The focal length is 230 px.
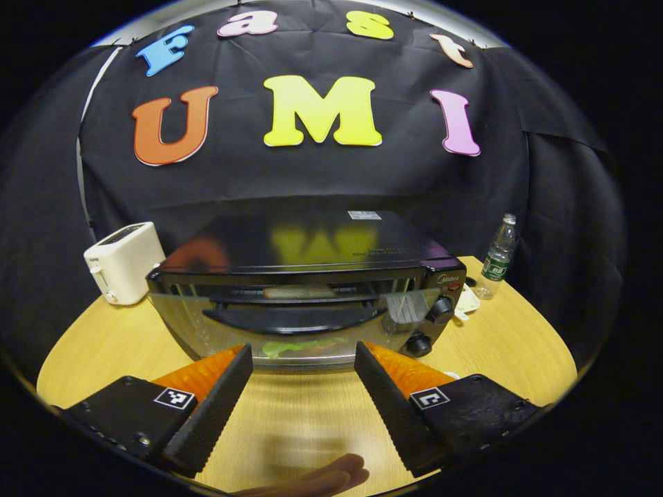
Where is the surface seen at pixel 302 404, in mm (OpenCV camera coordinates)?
(-30, 227, 213)

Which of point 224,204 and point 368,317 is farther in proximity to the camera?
point 224,204

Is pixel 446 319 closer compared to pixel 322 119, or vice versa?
pixel 446 319

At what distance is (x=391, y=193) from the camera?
2.026 feet

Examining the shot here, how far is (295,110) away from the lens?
1.630ft

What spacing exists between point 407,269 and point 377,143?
52.0 centimetres

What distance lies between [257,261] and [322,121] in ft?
1.748

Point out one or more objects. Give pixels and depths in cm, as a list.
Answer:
- oven [310, 290]: 19.1 cm

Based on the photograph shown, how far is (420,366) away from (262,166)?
599mm

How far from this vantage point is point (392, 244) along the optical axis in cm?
24.0

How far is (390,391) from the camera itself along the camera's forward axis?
80 millimetres

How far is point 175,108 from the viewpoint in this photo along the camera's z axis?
15.98 inches

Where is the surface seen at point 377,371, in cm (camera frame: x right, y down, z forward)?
(2.7, 7.5, 10.2)

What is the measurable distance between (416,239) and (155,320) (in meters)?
0.488

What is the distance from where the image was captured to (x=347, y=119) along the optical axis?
52.6 centimetres

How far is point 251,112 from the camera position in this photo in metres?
0.475

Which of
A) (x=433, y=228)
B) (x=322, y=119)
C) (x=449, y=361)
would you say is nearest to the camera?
(x=449, y=361)

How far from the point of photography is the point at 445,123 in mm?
536
